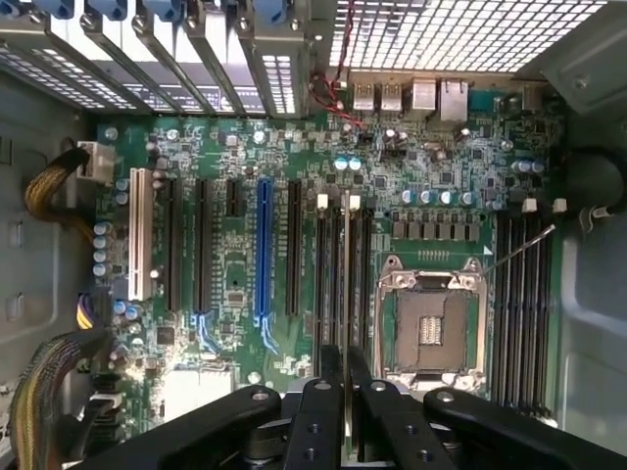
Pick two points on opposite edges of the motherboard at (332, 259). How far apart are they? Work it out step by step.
Actual size ≈ 28.8 cm
Opposite edges: (95, 278), (515, 245)
Size in pixels = √((515 - 95)² + (278 - 245)²) = 421 px
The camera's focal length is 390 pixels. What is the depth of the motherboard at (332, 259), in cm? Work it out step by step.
Depth = focal length · actual size / size in pixels = 390 · 28.8 / 421 = 26.7 cm
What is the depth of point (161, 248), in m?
0.261
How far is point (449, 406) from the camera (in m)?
0.096
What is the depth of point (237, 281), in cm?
26.3
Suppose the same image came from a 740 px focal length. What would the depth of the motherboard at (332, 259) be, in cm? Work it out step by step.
Depth = focal length · actual size / size in pixels = 740 · 28.8 / 421 = 50.6 cm
